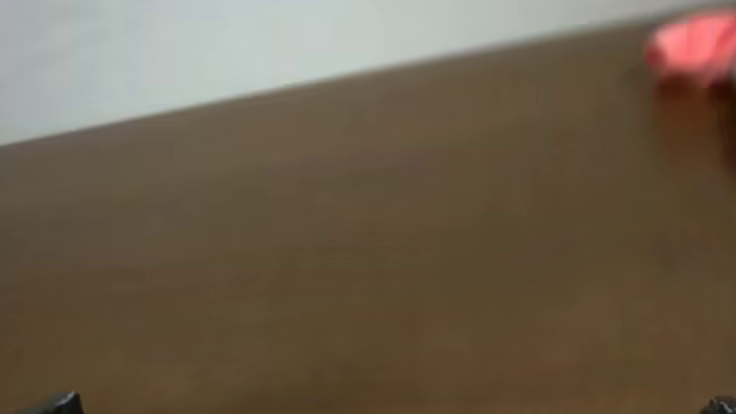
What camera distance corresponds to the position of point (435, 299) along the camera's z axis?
1.121ft

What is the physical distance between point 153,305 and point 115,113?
336mm

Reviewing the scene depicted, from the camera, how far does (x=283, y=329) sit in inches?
13.94

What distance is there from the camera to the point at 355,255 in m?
0.391

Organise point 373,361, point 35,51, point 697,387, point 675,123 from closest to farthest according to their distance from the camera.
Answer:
point 697,387
point 373,361
point 675,123
point 35,51

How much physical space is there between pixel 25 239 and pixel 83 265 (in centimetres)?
8.9

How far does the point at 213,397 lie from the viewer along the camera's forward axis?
0.326 m

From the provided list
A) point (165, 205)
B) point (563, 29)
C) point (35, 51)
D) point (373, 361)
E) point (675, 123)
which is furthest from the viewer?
point (35, 51)

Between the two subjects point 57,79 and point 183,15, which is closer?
point 183,15

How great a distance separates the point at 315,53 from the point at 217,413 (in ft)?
1.260

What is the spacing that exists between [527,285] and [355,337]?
92 mm

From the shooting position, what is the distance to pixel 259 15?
1.954 feet

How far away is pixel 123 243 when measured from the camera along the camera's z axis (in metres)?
0.473

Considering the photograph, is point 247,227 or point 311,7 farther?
point 311,7

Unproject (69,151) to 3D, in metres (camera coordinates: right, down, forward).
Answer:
(-0.291, -0.055, 0.639)

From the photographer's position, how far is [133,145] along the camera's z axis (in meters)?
0.613

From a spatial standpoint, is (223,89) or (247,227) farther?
(223,89)

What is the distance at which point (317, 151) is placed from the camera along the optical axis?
50.9 cm

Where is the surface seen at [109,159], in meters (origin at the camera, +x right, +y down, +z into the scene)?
(-0.237, -0.044, 0.601)

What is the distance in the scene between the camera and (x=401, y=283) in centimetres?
35.9

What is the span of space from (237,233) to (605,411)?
0.267 meters

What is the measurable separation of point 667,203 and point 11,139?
65.2 centimetres

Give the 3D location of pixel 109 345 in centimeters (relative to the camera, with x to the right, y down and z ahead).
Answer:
(-15.0, 8.0, 38.2)
